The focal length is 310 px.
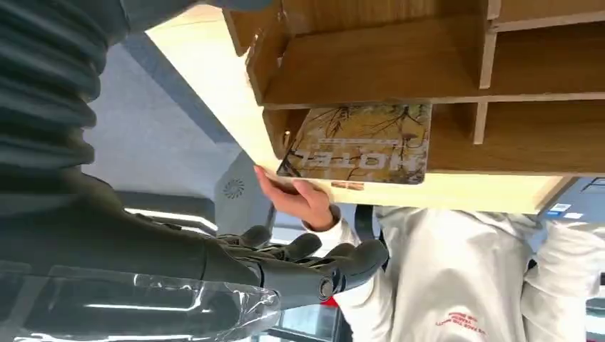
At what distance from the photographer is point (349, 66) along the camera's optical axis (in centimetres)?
15.0

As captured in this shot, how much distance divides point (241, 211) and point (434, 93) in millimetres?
1258

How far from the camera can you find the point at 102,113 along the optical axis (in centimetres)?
210.0

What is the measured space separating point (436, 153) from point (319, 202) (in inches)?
16.15

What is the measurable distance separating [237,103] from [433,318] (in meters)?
0.731

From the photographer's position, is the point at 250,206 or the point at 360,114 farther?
the point at 250,206

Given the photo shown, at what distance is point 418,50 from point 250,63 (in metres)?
0.079

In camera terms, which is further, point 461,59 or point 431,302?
point 431,302

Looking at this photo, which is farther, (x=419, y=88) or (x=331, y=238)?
(x=331, y=238)

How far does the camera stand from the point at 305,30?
17.4cm

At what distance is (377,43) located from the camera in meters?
0.153

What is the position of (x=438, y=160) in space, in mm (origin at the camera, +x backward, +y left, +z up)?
(-140, -62, 6)

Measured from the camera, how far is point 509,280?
749 millimetres

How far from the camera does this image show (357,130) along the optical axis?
0.416 ft

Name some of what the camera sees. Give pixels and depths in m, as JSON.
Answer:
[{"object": "card", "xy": [361, 142], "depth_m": 0.121}]

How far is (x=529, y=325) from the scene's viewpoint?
2.346 ft

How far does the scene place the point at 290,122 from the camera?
0.591 feet

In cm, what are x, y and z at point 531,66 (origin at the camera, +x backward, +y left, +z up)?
(-11.9, -8.9, 4.2)
